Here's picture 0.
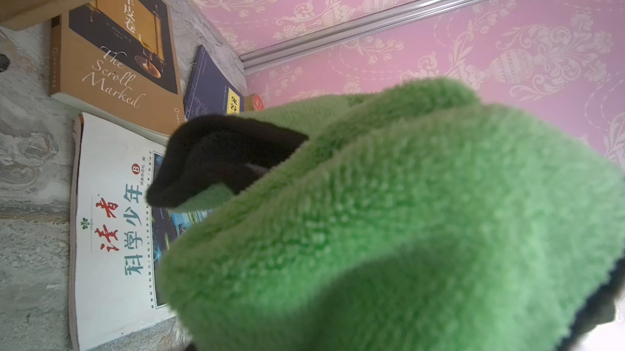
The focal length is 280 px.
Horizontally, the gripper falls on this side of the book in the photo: right
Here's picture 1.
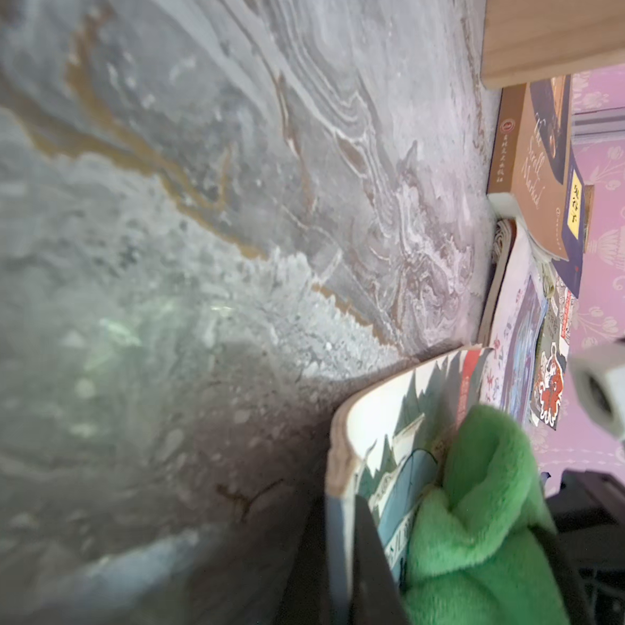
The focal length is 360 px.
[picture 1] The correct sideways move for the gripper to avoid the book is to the left.
